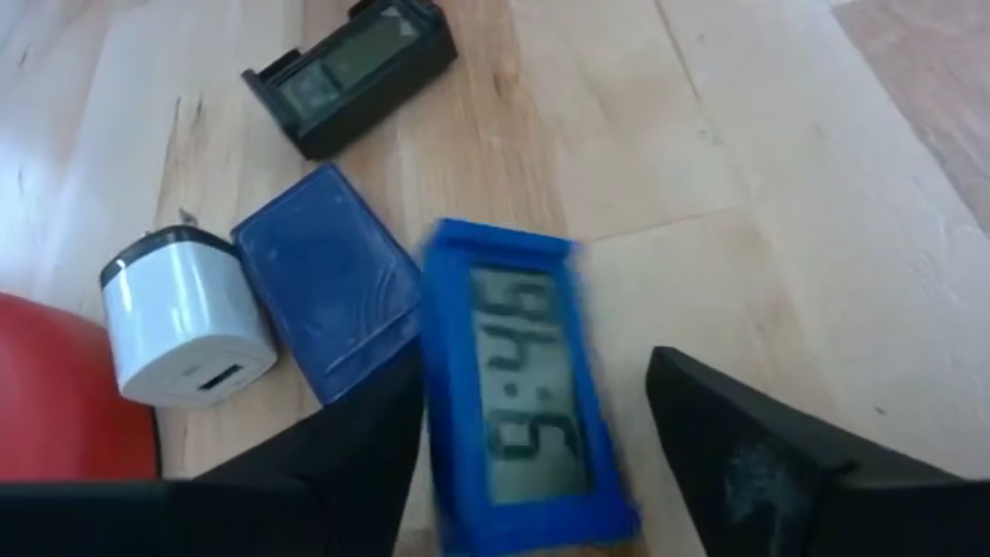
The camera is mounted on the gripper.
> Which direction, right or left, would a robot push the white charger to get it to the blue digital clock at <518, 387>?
right
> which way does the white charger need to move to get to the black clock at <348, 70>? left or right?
right
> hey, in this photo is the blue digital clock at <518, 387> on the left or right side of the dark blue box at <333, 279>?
right
